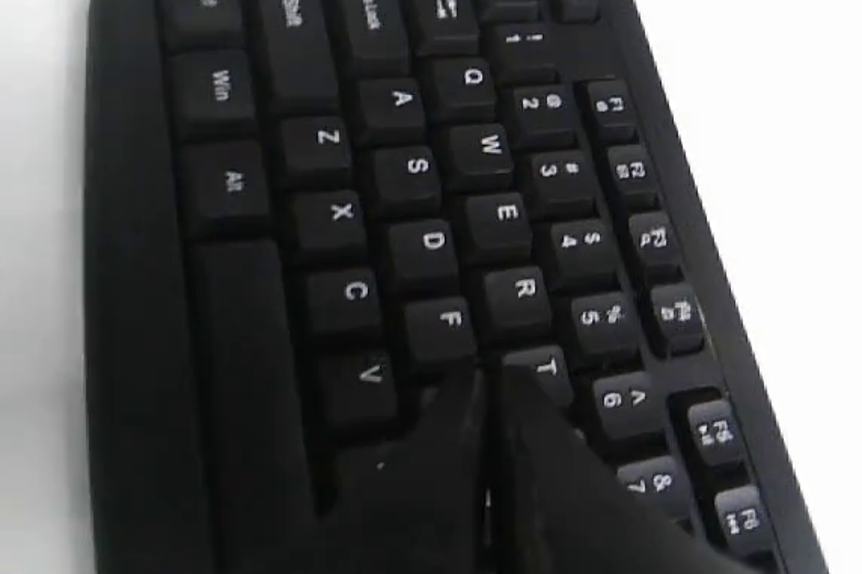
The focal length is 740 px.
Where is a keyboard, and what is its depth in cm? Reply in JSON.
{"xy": [377, 172], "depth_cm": 17.1}
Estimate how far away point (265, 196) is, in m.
0.163
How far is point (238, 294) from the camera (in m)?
0.154
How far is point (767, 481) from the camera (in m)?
0.169
